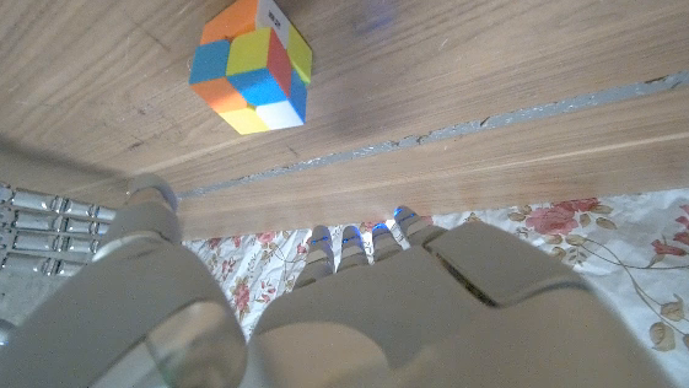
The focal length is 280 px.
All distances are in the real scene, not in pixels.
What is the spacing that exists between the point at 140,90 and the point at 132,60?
0.03 m

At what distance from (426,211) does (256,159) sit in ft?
1.01

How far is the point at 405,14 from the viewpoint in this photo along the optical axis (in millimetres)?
164

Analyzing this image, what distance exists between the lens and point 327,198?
1.445ft

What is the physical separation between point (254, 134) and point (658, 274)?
49.9cm

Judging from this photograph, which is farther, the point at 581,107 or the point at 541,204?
the point at 541,204

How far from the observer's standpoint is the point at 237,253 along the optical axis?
70.8cm

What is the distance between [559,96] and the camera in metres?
0.22

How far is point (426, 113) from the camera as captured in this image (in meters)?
0.24

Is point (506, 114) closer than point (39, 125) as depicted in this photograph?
Yes

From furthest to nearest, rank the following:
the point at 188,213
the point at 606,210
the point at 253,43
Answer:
the point at 188,213 > the point at 606,210 > the point at 253,43

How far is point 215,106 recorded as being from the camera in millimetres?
164

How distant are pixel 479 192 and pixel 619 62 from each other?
224 millimetres

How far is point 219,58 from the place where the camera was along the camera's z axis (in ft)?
0.49

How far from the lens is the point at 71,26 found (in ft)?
0.56

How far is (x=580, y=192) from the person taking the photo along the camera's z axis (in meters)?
0.39

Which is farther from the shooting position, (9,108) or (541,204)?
(541,204)

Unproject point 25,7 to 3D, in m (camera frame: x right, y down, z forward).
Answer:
(-0.189, -0.101, 0.161)

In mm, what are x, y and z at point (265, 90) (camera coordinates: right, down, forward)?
(-44, -52, 152)

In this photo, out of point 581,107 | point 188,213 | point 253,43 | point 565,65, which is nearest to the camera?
point 253,43

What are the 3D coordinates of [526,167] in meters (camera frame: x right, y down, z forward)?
(0.214, -0.028, 0.333)

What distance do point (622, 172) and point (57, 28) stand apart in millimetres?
546

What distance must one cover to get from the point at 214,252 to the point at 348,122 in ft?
2.15
